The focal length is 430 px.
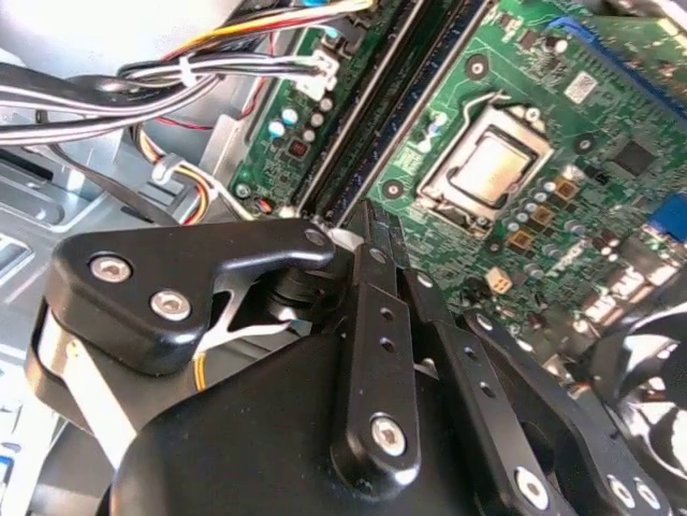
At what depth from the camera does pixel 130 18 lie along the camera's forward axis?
0.689 feet

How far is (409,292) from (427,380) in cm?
3.5

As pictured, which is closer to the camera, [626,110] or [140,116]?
[140,116]

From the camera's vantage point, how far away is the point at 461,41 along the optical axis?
179 mm

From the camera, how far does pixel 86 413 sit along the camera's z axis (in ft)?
0.23

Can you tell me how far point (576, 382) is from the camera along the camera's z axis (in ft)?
0.86

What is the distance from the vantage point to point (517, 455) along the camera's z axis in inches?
2.85

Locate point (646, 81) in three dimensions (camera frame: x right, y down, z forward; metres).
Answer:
(0.145, -0.082, 0.200)

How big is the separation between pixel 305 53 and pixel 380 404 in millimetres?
176

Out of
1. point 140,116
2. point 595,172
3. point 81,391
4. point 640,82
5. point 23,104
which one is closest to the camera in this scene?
point 81,391

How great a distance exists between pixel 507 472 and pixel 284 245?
2.68 inches

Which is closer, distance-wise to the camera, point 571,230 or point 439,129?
point 439,129

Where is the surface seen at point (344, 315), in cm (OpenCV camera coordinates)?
(0.0, 1.4, 9.9)

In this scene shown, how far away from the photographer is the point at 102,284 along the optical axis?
70mm

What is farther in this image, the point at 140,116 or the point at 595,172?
the point at 595,172

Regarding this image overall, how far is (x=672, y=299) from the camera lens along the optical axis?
214 mm

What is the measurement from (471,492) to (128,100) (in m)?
0.17

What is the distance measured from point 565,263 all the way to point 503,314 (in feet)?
0.17

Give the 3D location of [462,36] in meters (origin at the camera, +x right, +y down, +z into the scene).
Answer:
(0.051, -0.092, 0.178)

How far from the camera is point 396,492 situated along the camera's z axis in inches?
2.47

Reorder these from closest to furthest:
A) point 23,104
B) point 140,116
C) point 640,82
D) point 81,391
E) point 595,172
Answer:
1. point 81,391
2. point 23,104
3. point 140,116
4. point 640,82
5. point 595,172

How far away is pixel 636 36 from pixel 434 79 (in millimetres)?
76

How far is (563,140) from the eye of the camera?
228 mm
